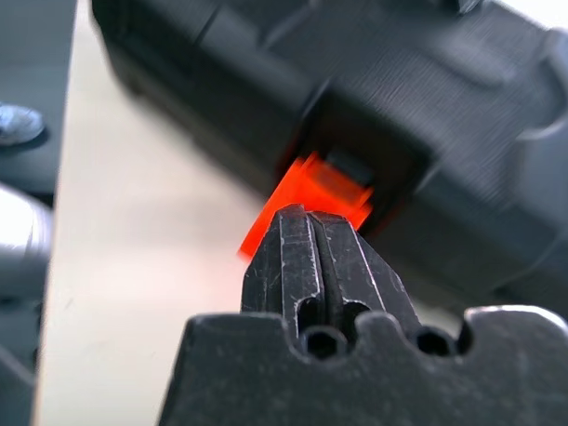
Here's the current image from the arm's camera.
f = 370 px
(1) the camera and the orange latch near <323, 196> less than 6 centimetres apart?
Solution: no
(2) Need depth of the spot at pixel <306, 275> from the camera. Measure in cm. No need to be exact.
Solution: It's roughly 7 centimetres from the lens.
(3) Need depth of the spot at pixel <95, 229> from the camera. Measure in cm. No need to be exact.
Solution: 13 centimetres from the camera.
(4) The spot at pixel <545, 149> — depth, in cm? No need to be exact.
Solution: I'd say 11 centimetres.
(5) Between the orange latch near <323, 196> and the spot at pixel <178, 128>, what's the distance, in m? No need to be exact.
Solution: roughly 0.08 metres
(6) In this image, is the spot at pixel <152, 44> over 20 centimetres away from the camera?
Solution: no
